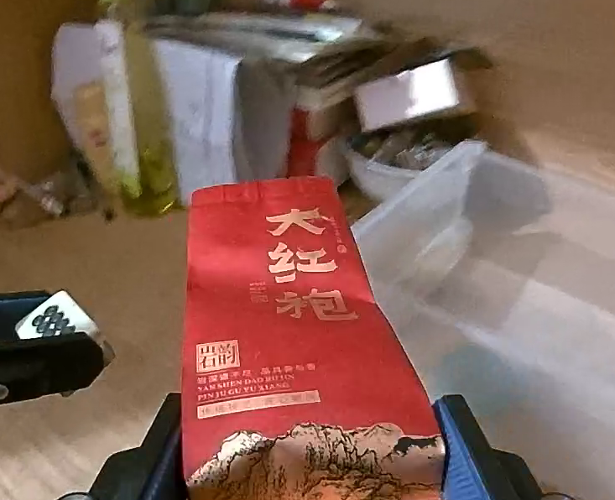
Give me the range from the camera to the spot at x=335, y=299. [cm] Tell me briefly.
It's 14.3 centimetres away.
What distance is the spot at x=600, y=68 from the camera at (cm)? Tell me briefly.
About 32.1 centimetres from the camera.
Check: the spot at x=477, y=228 nearer than 20 centimetres to camera?
No.
depth from camera for the spot at x=138, y=453
[cm] Tell me briefly.
Depth: 8.9 centimetres.
What depth would a depth sensor at the camera report for the spot at x=287, y=294 (cm)? Tell me briefly.
14.4 centimetres or so.
Next, the distance between the spot at x=21, y=204 and the spot at x=138, y=453. [cm] Tell me briefly.
The distance is about 41.5 centimetres.
Judging from the image, how far is the spot at x=335, y=299 from the spot at x=193, y=384 (cm)? Tell me briefly.
Estimated: 4.9 centimetres.
I'm trying to figure out if the spot at x=21, y=204 or the spot at x=193, y=384 is closer to the camera. Which? Tell me briefly.
The spot at x=193, y=384 is in front.
